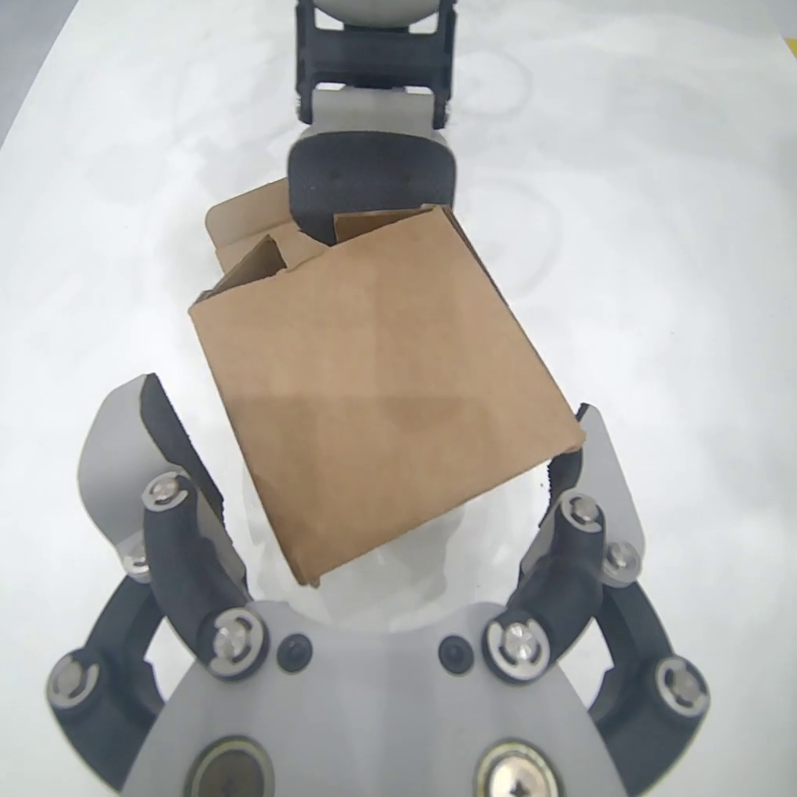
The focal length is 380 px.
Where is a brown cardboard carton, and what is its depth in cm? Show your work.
Location: (382, 386)
Opposite edges: (227, 414), (489, 279)
Size in the image = sqrt((489 - 227)^2 + (414 - 279)^2) = 295 px
Physical size ≈ 8.2 cm
Distance = focal length * physical size / size in the image = 380 * 8.2 / 295 = 10.6 cm
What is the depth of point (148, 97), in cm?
24.0
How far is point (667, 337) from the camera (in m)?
0.187
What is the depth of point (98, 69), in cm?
25.0
